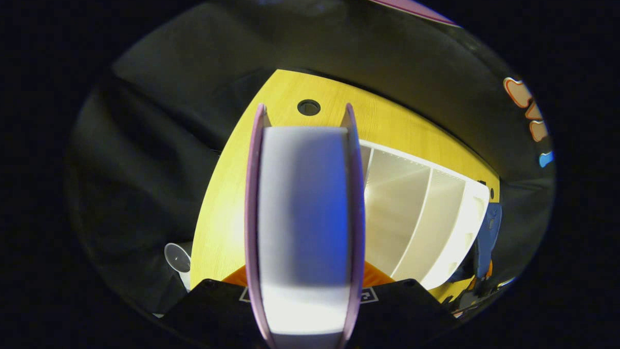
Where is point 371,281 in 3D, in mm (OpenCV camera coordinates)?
(40, 78, 79)

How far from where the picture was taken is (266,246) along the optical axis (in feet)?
0.283

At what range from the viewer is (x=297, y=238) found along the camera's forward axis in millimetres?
90

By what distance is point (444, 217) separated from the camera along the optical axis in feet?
0.603

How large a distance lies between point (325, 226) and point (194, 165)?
0.643 meters

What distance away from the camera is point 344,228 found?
91mm

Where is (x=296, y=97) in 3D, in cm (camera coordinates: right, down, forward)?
(-3.4, -22.1, 37.5)

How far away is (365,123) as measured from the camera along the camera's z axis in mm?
376

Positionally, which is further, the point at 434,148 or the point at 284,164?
the point at 434,148

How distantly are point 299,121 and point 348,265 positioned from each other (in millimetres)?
349

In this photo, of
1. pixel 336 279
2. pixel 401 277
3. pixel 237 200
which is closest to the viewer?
pixel 336 279

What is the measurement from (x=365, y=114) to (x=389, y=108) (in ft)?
0.274

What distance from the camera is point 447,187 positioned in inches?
7.43

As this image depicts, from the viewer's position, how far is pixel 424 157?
0.372 meters

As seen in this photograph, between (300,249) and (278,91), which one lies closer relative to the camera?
(300,249)

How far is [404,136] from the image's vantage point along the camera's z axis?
0.377 metres

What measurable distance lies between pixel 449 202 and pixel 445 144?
0.334 metres

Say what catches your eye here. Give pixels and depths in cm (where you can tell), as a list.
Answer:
- white bookshelf [421,218]
- thick book [303,223]: 9.3 cm
- yellow wooden table [226,198]: 31.3 cm
